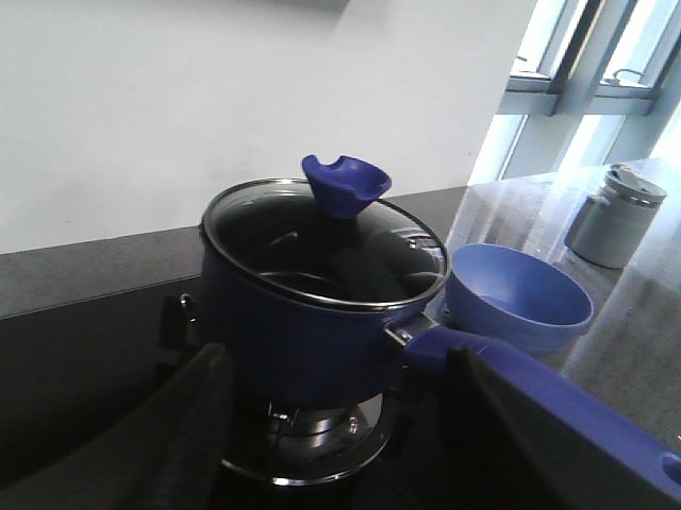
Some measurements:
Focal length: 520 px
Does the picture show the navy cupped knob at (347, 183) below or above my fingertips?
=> The navy cupped knob at (347, 183) appears above the fingertips in the picture.
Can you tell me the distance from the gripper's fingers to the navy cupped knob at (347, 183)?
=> 240 millimetres in a straight line.
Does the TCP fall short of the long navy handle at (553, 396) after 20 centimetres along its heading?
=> No.
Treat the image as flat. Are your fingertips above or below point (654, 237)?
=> The fingertips appear below point (654, 237) in the image.
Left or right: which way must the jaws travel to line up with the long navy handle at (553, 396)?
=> Easy: right.
